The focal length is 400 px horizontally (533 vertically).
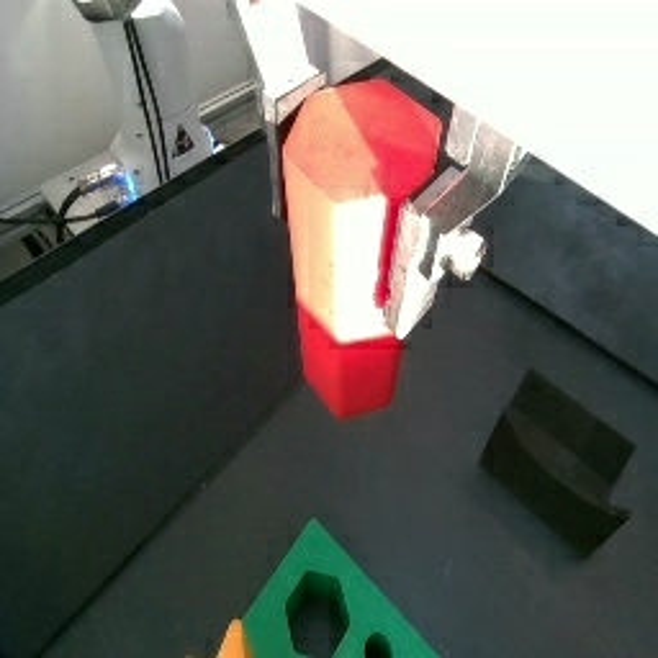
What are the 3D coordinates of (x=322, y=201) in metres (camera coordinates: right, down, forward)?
(0.000, -0.027, 0.112)

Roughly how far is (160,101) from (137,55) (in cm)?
6.1

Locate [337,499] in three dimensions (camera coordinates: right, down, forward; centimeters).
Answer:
(1.8, 13.4, 42.8)

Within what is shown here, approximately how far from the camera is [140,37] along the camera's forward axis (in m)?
0.48

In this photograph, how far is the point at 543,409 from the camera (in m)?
0.47

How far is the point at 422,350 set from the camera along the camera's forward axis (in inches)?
21.10

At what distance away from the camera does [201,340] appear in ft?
1.43

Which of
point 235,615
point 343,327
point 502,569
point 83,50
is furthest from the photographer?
point 83,50

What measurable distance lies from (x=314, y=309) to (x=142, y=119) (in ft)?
1.70

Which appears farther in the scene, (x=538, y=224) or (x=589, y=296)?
(x=538, y=224)

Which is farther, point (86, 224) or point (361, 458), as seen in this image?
point (86, 224)

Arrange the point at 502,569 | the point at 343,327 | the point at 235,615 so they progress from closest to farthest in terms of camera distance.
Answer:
the point at 343,327 → the point at 235,615 → the point at 502,569

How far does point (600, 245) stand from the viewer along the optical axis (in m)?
0.54

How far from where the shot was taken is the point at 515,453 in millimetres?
406

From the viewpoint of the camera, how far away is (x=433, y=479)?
44.1 centimetres

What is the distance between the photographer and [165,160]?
56.8cm

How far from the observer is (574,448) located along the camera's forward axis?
450 mm

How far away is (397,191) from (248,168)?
39.8cm

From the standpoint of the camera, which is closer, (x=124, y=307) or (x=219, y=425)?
(x=124, y=307)

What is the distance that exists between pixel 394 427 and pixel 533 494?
0.15 metres

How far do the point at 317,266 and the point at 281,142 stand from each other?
0.04 metres

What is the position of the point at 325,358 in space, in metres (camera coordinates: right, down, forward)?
(0.002, 0.008, 0.157)

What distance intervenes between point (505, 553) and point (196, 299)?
1.229ft
